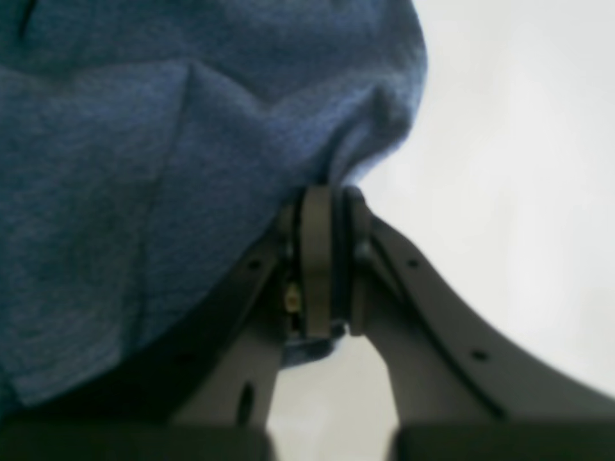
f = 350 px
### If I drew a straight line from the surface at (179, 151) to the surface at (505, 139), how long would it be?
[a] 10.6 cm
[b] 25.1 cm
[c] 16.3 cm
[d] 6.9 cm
[a] 10.6 cm

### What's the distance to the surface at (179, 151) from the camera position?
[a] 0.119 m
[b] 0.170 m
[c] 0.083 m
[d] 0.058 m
[a] 0.119 m

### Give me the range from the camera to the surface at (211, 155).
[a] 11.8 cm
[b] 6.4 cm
[a] 11.8 cm

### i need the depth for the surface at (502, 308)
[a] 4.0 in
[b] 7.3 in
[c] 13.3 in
[a] 4.0 in

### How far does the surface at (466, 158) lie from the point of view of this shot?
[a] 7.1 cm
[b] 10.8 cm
[b] 10.8 cm

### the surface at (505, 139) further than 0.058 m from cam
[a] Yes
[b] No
[a] Yes

